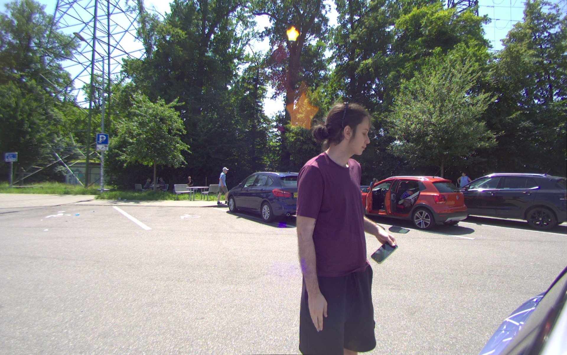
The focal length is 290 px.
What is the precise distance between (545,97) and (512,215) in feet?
69.1

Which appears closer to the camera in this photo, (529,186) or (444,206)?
(444,206)

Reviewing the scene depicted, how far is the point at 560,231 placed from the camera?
310 inches

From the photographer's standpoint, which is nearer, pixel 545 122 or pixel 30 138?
pixel 545 122

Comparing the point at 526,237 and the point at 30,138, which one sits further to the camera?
the point at 30,138

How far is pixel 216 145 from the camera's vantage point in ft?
88.6

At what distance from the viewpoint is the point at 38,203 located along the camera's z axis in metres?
14.0

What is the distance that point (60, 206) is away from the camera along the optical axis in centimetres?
1312

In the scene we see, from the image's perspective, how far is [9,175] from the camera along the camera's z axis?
40.1 meters

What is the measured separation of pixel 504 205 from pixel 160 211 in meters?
12.0

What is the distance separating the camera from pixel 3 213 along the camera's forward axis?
35.8 feet

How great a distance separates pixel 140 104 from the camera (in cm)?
1786

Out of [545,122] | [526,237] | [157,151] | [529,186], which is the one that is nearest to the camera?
[526,237]

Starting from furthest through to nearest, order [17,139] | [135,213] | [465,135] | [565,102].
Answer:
[17,139], [565,102], [465,135], [135,213]

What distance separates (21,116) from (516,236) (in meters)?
36.0

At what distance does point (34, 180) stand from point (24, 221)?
44.2 metres

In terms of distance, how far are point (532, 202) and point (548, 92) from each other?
888 inches

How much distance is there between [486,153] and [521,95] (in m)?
5.09

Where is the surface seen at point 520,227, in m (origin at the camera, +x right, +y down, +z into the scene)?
(6.97, 1.49, 8.49)

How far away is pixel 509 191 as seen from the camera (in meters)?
9.04

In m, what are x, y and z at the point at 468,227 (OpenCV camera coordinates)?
(5.45, 1.47, 8.45)

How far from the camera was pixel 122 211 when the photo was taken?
11.6 meters

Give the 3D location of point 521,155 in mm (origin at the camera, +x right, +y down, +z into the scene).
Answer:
(16748, -1242, 20283)
